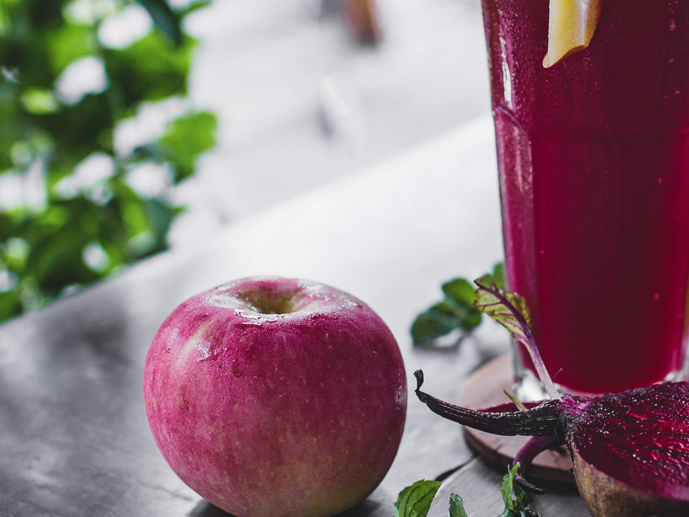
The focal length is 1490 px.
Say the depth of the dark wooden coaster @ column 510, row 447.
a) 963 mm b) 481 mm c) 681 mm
b
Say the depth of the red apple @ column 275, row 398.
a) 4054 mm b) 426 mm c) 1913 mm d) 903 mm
b
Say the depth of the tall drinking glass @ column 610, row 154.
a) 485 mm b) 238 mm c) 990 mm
a
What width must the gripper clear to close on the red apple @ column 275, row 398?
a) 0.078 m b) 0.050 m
a
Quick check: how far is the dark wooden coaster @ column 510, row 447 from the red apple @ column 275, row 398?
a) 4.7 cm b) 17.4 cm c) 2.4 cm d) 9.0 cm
d
